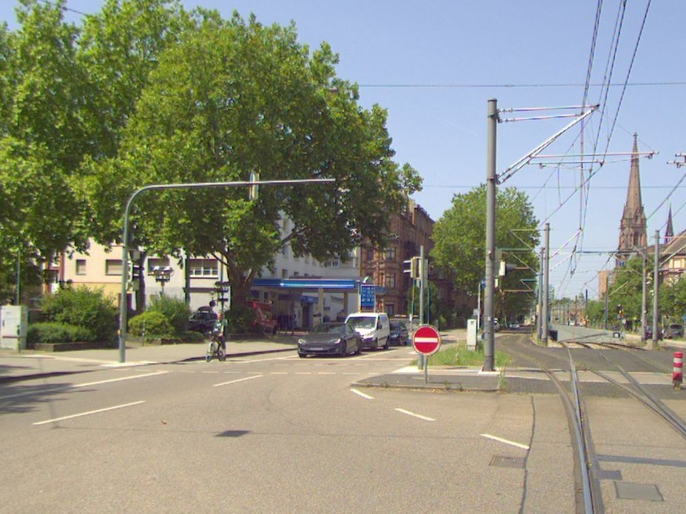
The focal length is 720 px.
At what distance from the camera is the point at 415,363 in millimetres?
20841

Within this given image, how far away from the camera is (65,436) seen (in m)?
9.33

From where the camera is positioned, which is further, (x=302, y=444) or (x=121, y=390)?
(x=121, y=390)

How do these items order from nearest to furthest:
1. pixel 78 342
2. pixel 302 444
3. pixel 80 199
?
pixel 302 444, pixel 78 342, pixel 80 199

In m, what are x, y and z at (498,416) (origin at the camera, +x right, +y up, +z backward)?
(2.41, -2.38, -10.88)

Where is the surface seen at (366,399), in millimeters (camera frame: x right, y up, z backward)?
(433, -2520, -12963)

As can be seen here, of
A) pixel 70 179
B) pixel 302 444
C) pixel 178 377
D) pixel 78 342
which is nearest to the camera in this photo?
pixel 302 444

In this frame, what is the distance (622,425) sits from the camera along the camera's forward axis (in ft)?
32.7

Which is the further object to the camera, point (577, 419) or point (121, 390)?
point (121, 390)

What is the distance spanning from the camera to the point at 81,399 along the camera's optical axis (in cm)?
1375

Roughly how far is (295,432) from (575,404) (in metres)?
5.91

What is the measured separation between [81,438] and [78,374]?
10951 millimetres

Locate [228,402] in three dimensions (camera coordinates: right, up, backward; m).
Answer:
(-2.09, -2.55, -12.96)

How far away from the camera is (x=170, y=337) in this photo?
116 ft

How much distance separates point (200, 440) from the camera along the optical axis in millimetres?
8809

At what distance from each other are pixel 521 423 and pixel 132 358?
58.4 feet

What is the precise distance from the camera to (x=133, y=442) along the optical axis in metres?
8.65

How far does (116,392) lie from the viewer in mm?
14648

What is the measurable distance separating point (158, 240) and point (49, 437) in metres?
30.8

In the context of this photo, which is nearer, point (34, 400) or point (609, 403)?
point (609, 403)

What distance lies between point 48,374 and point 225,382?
5.43m

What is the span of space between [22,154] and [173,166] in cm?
1346

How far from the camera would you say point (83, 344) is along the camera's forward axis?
93.1 ft
